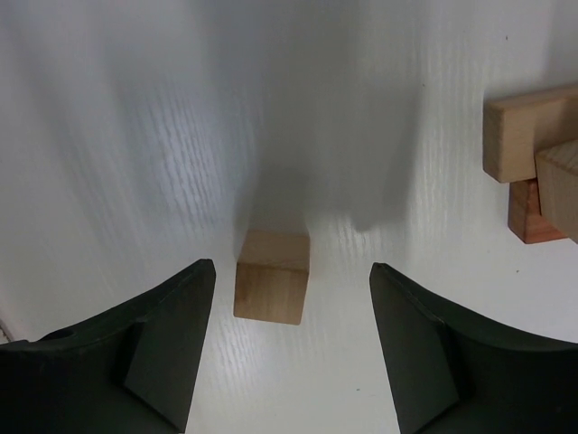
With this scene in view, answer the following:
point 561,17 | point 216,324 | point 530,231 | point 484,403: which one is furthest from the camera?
point 216,324

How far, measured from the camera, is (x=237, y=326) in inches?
7.73

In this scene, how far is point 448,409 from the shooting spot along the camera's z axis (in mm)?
78

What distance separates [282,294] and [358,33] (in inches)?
4.15

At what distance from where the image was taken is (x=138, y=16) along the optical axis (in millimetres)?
131

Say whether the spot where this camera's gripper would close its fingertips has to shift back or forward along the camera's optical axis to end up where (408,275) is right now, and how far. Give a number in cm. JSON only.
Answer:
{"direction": "forward", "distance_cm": 2.8}

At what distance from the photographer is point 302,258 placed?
15.0 cm

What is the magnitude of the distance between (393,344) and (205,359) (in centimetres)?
13.0

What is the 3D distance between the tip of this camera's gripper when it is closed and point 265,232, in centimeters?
2.7

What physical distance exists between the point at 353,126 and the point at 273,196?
0.046 metres

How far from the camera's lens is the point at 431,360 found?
0.087m

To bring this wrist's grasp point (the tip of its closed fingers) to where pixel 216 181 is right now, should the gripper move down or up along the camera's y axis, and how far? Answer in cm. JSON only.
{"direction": "up", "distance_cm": 3.9}

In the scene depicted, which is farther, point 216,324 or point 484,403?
point 216,324

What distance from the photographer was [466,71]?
0.443 ft

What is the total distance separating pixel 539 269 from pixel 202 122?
0.173 metres

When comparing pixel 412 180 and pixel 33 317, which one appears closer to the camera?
pixel 412 180

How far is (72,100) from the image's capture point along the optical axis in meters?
0.145

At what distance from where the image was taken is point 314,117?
0.145 m

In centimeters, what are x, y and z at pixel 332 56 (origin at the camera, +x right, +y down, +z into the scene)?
(1.4, -6.3, 13.5)

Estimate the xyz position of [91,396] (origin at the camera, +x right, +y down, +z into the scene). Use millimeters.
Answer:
(-37, 32, 64)

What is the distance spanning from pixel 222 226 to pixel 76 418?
0.365 ft

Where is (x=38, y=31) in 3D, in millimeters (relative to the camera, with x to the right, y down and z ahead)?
(-98, -73, 134)

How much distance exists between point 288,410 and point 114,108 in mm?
198

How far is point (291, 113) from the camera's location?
0.145m

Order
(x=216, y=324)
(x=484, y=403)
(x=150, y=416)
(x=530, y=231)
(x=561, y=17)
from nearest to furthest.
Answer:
1. (x=484, y=403)
2. (x=150, y=416)
3. (x=561, y=17)
4. (x=530, y=231)
5. (x=216, y=324)

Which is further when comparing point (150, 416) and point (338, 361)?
point (338, 361)

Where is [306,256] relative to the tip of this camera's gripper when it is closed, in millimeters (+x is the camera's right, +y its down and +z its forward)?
(8, -7, 4)
